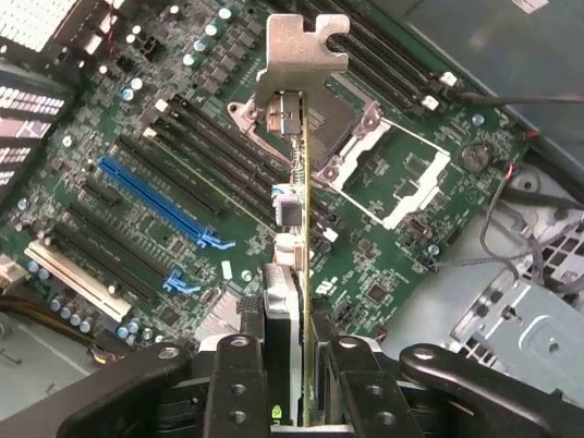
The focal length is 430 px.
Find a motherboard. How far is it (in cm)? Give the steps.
Pixel: (142, 219)
Endpoints: (93, 62), (401, 303)
Size in pixels = √((401 - 93)² + (303 - 62)²) = 391 px
Real size ≈ 28.8 cm
Distance from the camera = focal length · real size / size in pixels = 430 · 28.8 / 391 = 31.7 cm
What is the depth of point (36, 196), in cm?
31.6
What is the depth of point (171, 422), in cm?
9.5
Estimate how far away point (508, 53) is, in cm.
24.9
